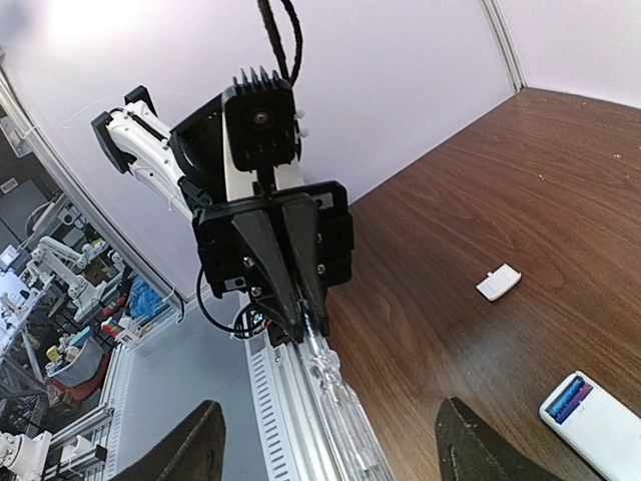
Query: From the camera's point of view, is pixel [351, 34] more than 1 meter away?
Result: no
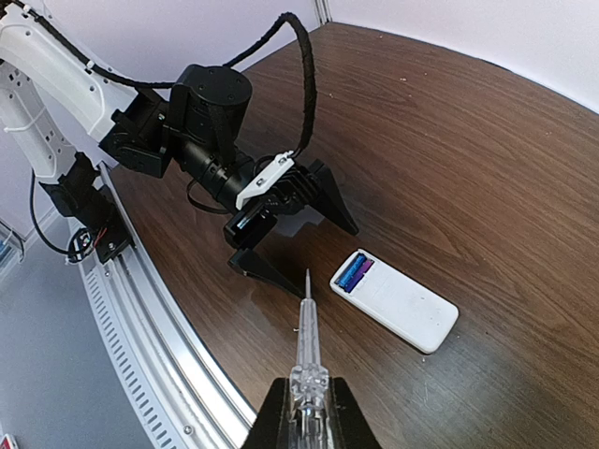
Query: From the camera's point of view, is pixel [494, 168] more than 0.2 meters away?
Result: yes
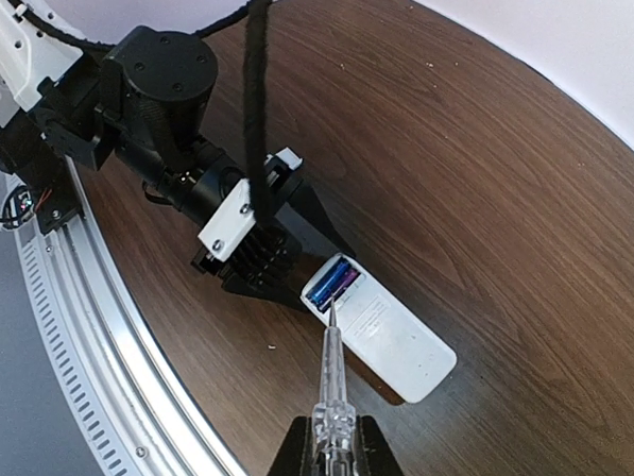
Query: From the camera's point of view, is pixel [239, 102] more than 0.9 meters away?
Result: no
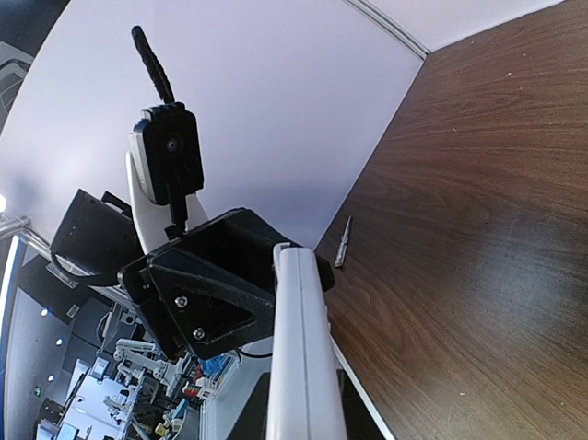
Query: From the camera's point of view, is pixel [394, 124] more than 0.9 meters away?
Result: no
